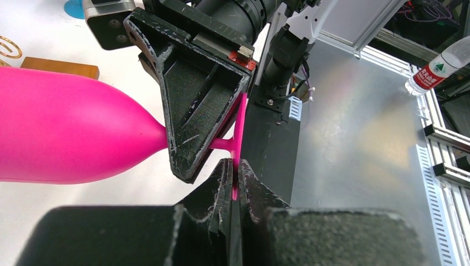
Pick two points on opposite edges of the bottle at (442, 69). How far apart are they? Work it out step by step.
Real span ≈ 6.3 cm
Edges: (435, 58), (448, 77)
Span in the image = sqrt((448 - 435)^2 + (77 - 58)^2) = 23 px
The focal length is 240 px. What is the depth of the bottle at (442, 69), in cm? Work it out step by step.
Distance = focal length * real span / span in the image = 240 * 6.3 / 23 = 65.7 cm
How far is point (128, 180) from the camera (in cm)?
39.9
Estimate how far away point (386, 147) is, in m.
0.606
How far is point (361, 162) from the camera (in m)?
0.558
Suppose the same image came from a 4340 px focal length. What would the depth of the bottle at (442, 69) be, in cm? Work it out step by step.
Distance = focal length * real span / span in the image = 4340 * 6.3 / 23 = 1188.8 cm
